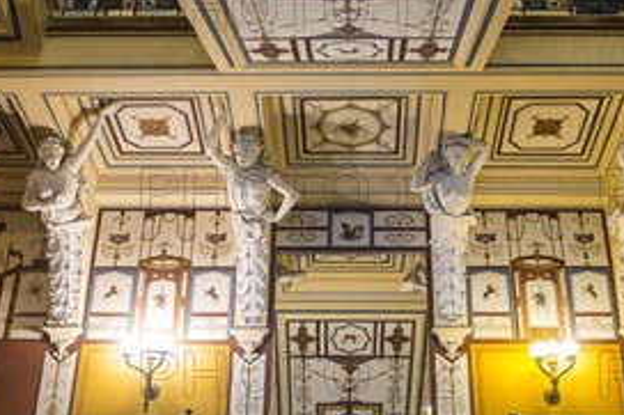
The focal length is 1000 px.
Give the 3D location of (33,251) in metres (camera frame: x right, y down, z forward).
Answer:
(-2.47, 0.39, 9.03)

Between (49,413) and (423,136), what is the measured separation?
152 inches

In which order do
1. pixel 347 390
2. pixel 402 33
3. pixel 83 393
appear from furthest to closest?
pixel 347 390 > pixel 83 393 > pixel 402 33

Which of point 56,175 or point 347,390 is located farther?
point 347,390

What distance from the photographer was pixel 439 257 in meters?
8.35

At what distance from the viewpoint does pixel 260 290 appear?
27.4ft

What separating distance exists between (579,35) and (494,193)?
1.97 m

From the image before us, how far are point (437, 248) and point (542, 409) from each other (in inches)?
62.0

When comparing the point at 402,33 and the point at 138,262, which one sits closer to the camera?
the point at 402,33

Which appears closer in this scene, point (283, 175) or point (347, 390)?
point (283, 175)

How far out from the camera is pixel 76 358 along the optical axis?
846 cm

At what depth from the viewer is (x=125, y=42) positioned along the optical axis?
7693mm

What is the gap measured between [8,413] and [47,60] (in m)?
2.91

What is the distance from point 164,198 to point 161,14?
196 cm

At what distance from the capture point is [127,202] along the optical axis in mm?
9262

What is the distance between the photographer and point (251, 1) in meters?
6.65

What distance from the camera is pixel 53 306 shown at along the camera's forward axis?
8.56 metres

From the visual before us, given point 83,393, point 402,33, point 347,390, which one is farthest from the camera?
point 347,390

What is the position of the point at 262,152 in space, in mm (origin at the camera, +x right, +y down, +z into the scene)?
(-403, -451, 8352)

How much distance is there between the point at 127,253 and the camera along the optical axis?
9.01 m

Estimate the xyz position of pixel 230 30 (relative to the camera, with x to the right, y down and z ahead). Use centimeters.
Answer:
(-56, -121, 700)

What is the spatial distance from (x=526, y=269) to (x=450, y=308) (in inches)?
36.7

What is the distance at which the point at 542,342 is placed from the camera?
826 cm
